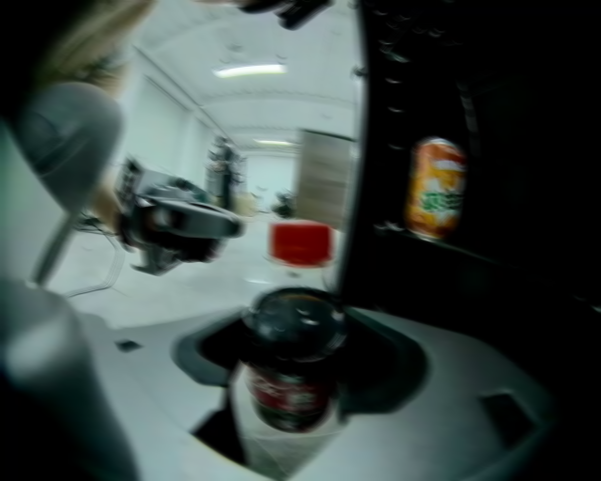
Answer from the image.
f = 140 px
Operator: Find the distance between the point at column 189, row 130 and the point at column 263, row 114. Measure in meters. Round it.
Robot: 2.2 meters.
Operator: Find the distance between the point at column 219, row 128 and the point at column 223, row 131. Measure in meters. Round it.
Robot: 0.3 meters.
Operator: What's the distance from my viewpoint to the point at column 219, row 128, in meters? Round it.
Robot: 3.6 meters.
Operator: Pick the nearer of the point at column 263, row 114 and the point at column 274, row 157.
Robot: The point at column 263, row 114.
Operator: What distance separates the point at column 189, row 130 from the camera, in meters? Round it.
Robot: 2.4 meters.
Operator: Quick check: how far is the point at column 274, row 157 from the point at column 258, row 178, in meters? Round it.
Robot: 1.2 meters.
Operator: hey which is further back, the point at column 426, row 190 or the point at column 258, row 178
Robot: The point at column 258, row 178.
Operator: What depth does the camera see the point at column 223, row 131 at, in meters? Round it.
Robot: 4.0 meters.
